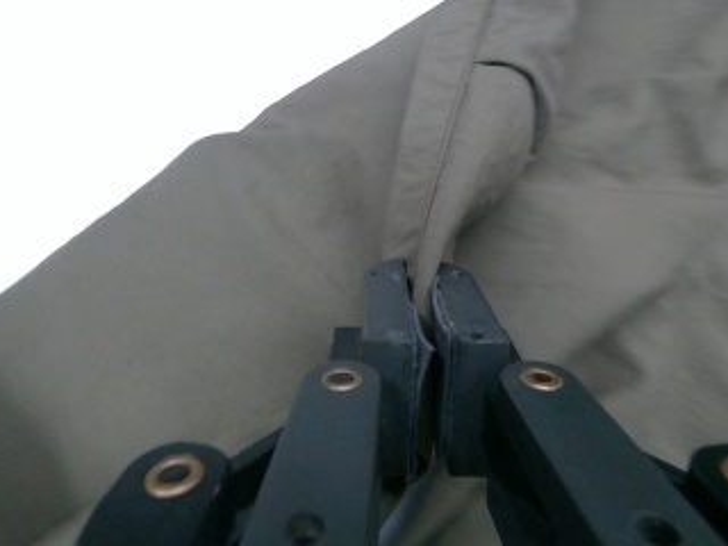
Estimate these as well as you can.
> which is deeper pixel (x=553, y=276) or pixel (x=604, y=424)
pixel (x=553, y=276)
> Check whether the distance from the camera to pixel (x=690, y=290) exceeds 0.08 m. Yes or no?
yes
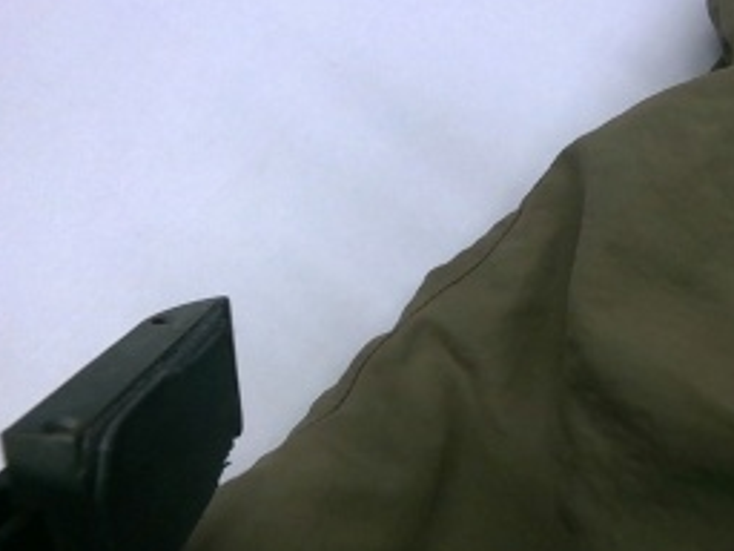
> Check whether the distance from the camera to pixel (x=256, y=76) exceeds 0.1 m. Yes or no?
yes
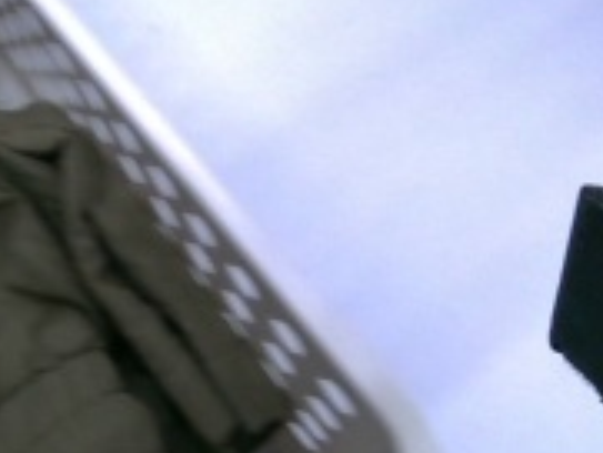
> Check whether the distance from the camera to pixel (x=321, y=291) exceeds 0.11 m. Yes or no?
yes
